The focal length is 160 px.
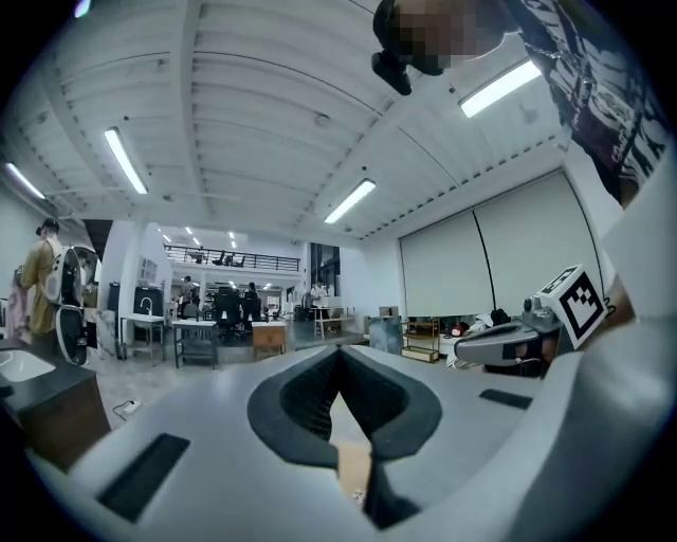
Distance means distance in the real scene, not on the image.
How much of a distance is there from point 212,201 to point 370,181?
2765 mm

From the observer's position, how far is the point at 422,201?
2.740 meters

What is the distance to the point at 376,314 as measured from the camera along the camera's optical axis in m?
3.919

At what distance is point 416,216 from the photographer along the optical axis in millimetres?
3081

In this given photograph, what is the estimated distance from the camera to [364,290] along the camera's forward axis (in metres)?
4.354

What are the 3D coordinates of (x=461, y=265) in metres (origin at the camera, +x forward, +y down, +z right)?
(2.460, -0.057, 2.271)

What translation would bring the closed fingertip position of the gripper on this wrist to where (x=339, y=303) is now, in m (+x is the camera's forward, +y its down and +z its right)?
(4.079, 0.882, 0.056)

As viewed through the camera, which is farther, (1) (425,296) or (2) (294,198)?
(1) (425,296)

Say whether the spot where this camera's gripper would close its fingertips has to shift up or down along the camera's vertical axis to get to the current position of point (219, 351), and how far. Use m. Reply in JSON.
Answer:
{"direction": "down", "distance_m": 1.512}

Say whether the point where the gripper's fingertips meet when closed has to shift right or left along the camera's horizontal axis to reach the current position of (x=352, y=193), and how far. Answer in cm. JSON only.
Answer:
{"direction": "right", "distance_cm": 20.8}

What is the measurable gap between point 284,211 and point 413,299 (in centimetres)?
328.0

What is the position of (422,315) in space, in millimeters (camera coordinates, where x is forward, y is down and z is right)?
(3053, 1008, 1815)

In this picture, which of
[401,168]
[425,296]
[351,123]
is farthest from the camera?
[425,296]

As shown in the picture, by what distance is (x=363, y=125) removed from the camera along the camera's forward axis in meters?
1.361

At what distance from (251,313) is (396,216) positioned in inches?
155.15

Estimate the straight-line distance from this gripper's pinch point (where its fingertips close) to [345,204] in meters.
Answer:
2.357

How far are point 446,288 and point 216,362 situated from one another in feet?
14.810

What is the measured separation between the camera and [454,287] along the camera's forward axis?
256.1cm

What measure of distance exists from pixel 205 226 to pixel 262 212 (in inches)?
51.34

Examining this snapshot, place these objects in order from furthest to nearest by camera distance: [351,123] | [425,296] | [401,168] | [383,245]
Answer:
[383,245] → [425,296] → [401,168] → [351,123]

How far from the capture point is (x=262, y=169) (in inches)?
74.93

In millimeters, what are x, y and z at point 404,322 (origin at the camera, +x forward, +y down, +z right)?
(3148, 1153, 1448)

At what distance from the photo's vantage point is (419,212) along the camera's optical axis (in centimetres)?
299.6

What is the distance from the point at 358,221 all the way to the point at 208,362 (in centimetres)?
416.7

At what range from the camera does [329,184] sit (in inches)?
88.63

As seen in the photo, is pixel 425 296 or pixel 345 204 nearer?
pixel 345 204

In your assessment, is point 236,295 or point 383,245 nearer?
point 236,295
